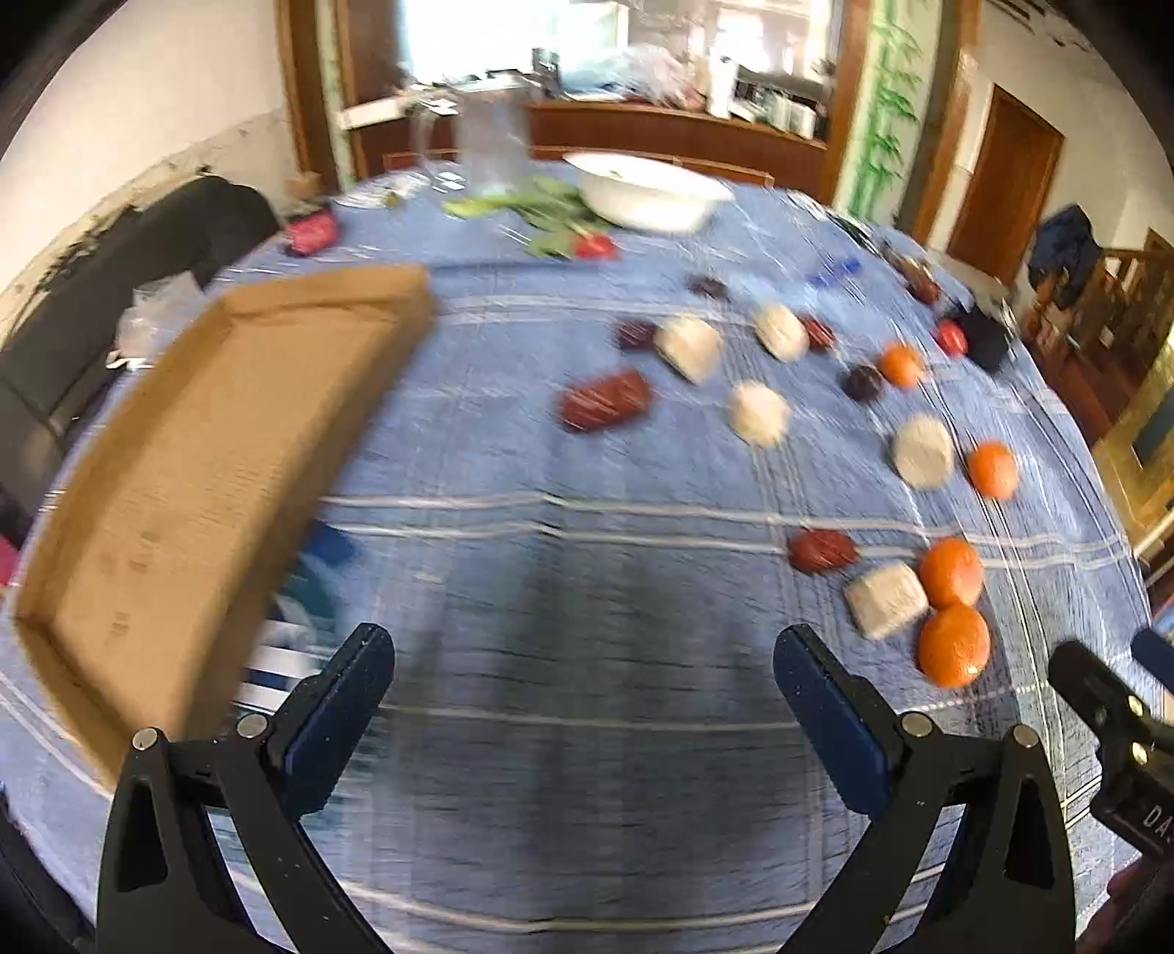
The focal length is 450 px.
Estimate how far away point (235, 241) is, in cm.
81.2
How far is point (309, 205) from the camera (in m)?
0.322
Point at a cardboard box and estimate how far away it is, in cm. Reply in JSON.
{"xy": [213, 511], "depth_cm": 17.0}
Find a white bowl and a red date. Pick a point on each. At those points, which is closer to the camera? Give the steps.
White bowl: at (629, 190), depth ≈ 31.2 cm
Red date: at (613, 398), depth ≈ 19.6 cm
Compare the depths: 19.6 < 31.2
Answer: red date
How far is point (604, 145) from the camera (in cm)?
74.6
